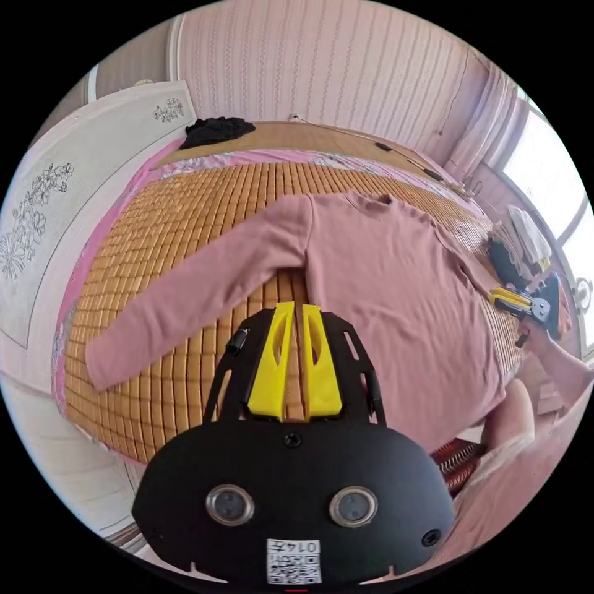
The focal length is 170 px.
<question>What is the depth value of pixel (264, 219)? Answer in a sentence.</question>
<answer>Pixel (264, 219) has a depth from the camera of 13.2 in.</answer>
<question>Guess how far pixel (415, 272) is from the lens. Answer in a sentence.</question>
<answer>From the viewpoint of this photo, pixel (415, 272) is 13.6 in away.</answer>
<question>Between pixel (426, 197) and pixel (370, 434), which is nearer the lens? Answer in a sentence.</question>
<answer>Between pixel (370, 434) and pixel (426, 197), the one closer to the camera is pixel (370, 434).</answer>
